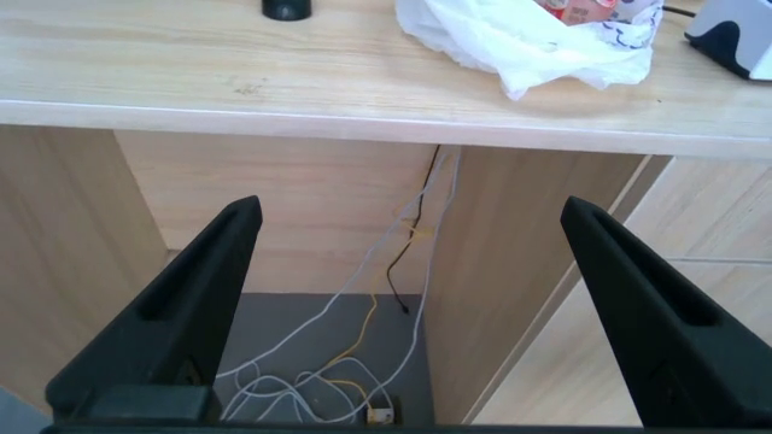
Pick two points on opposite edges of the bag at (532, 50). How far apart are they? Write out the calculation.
Actual size ≈ 20.0 cm
Opposite edges: (434, 50), (651, 50)
Size in the image = 651 - 434 = 217 px
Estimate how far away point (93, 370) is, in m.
0.070
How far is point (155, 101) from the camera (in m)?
0.280
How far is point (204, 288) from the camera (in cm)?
9.0
